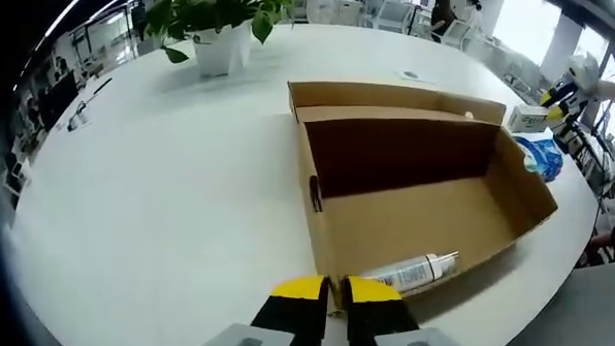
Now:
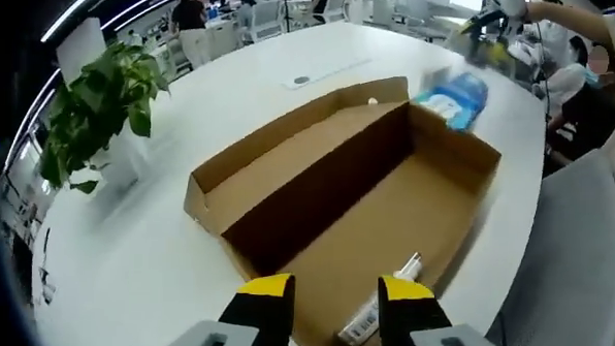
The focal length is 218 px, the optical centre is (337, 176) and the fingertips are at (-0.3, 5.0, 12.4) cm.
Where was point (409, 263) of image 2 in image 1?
[447, 256]
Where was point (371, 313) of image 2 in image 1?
[390, 277]
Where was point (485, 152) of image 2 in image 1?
[545, 198]
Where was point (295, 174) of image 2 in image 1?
[391, 117]
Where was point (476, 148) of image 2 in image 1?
[538, 192]
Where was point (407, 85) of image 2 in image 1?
[503, 113]
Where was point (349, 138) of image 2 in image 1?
[442, 121]
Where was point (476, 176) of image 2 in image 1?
[527, 219]
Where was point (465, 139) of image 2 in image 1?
[533, 180]
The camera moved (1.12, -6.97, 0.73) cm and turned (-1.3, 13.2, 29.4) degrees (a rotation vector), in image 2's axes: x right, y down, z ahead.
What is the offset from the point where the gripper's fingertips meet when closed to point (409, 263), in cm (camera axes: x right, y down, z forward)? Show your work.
In image 1: (447, 256)
Lens distortion: too large to triangulate
Depth ≈ 21.1 cm
Right of the camera ≈ 7.7 cm
Down from the camera ≈ 9.3 cm
Offset = (right, down, depth) - fingertips = (7.7, 9.3, 21.1) - (-0.3, 5.0, 12.4) = (8.0, 4.3, 8.7) cm
Would the fingertips close on that exact spot? no
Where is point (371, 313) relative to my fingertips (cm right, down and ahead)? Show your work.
In image 1: (390, 277)
Lens distortion: too large to triangulate
Depth ≈ 17.4 cm
Right of the camera ≈ 3.3 cm
Down from the camera ≈ 12.8 cm
Offset = (right, down, depth) - fingertips = (3.3, 12.8, 17.4) - (-0.3, 5.0, 12.4) = (3.6, 7.8, 5.0) cm
Would the fingertips close on that exact spot? no
